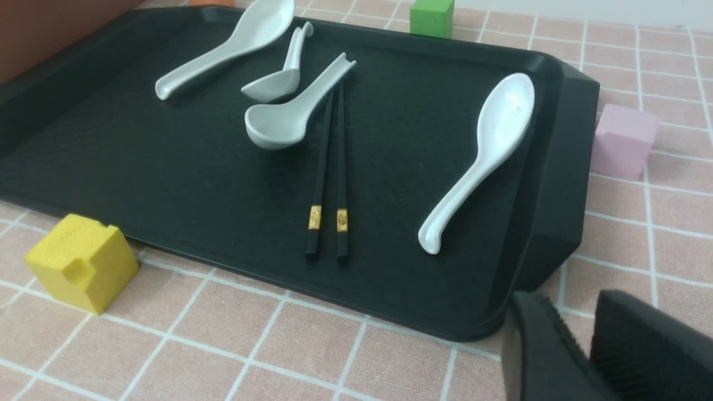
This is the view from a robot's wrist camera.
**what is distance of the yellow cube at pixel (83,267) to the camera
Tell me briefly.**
0.266 m.

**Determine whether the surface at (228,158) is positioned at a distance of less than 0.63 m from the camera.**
yes

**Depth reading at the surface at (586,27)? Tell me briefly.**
Depth: 0.496 m.

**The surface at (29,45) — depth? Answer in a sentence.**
The camera is 0.411 m from the surface at (29,45).

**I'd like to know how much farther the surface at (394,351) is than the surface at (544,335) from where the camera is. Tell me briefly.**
Approximately 0.161 m.

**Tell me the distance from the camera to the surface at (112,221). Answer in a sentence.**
The depth is 0.325 m.

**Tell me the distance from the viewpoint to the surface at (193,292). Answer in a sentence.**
The surface at (193,292) sits about 0.285 m away.

